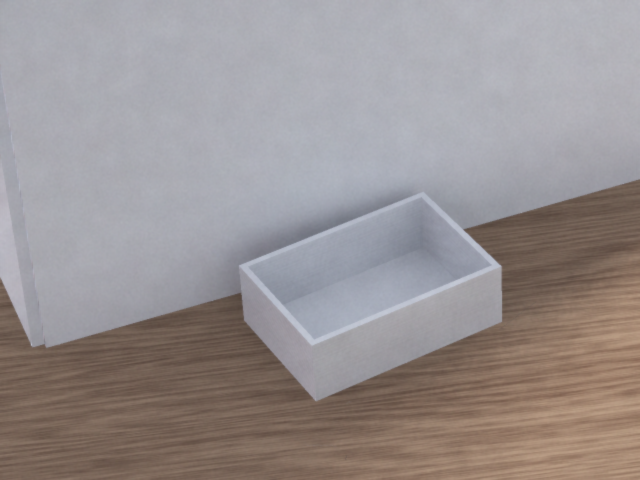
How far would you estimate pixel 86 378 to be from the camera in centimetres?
132.2

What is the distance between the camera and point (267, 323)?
1.321 m

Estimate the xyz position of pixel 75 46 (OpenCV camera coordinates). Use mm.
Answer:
(-120, -95, 1240)

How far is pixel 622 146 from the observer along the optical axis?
4.628ft

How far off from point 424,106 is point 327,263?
9.9 cm

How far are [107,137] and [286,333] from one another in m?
0.137

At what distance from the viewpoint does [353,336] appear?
1.286 metres

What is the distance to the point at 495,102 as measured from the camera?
1.358 meters

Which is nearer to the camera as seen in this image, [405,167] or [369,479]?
[369,479]

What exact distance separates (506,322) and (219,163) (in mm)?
174

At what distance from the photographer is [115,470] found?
126.6 cm

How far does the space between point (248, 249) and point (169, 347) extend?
68mm

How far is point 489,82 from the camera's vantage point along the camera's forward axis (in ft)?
4.425

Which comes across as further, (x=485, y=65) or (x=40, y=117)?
(x=485, y=65)

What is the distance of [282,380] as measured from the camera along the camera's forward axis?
1312 millimetres

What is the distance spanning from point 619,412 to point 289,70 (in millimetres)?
242

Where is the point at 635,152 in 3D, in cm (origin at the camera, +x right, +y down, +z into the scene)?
(17.7, -4.9, 141.7)

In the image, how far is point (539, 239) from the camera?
4.567 ft

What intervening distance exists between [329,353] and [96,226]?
139mm

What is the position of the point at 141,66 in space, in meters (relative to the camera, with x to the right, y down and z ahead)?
(-0.089, -0.087, 1.261)
